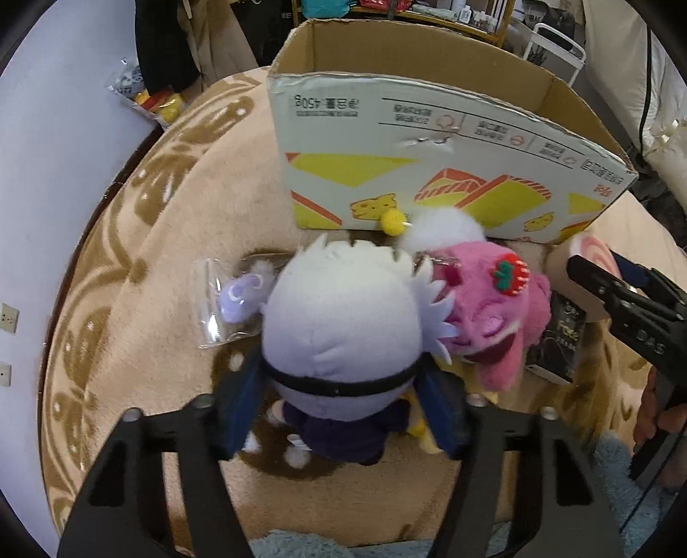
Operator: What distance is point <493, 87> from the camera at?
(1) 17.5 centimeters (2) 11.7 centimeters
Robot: 1
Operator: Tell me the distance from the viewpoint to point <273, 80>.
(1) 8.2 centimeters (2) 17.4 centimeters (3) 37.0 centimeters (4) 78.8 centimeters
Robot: 1
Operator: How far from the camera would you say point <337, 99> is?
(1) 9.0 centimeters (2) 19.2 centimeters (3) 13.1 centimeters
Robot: 1
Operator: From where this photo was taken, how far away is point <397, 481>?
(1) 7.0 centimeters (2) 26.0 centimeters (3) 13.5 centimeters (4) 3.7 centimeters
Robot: 3
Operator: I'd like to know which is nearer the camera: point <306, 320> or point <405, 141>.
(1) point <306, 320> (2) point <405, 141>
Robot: 1
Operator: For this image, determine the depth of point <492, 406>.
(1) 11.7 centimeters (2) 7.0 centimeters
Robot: 2
